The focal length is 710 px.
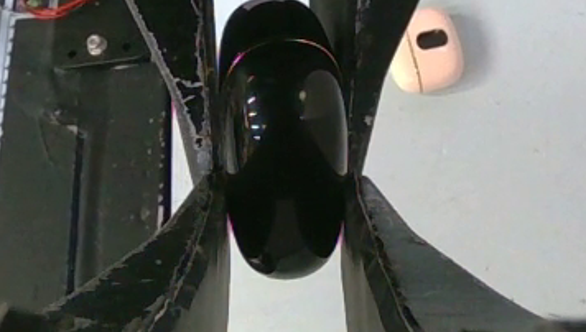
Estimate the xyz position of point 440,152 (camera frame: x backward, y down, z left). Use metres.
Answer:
(-0.428, -0.009, -0.089)

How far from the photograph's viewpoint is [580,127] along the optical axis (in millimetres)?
416

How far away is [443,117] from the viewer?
43.3 centimetres

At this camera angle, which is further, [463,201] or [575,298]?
[463,201]

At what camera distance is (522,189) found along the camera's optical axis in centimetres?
41.2

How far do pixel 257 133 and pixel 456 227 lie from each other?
310 mm

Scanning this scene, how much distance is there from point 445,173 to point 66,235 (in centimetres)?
24.0

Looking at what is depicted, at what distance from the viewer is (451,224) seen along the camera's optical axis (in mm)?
415

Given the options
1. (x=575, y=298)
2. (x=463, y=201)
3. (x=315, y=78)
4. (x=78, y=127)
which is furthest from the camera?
(x=78, y=127)

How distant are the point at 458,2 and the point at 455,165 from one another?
4.30 inches

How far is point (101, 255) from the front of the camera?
44.7cm

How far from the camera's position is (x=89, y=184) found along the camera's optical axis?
0.46 meters

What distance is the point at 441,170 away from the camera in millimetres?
425

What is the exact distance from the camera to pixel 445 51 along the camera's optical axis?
0.42 meters

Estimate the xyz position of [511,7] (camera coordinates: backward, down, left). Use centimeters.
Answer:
(-44.4, -10.1, -13.9)

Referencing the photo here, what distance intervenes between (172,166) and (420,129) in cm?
16.0

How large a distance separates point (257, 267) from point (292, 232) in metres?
0.01

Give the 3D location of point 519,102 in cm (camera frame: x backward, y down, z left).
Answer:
(-42.7, -3.9, -13.7)

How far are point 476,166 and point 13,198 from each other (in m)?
0.30

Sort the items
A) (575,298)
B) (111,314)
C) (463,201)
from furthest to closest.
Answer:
1. (463,201)
2. (575,298)
3. (111,314)

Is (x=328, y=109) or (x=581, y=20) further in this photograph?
(x=581, y=20)

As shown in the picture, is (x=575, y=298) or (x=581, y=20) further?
(x=581, y=20)

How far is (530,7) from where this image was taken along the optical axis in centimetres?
44.2
